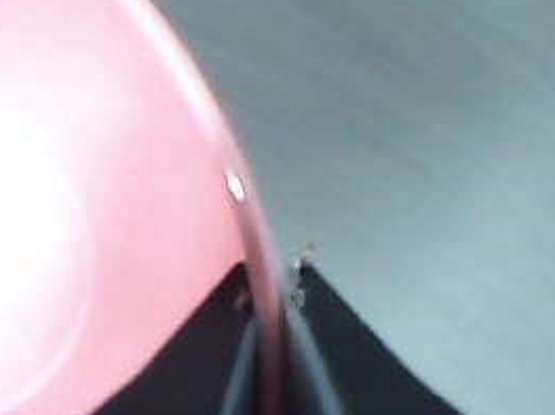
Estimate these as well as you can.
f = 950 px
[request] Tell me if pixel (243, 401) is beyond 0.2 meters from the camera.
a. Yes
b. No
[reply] b.
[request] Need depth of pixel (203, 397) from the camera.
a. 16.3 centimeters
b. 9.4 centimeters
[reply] b.
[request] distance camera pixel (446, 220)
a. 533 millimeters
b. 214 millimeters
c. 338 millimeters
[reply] c.
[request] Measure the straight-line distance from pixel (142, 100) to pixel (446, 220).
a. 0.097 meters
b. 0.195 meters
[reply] b.
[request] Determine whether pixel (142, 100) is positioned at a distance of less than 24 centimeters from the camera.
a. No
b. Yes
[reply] b.
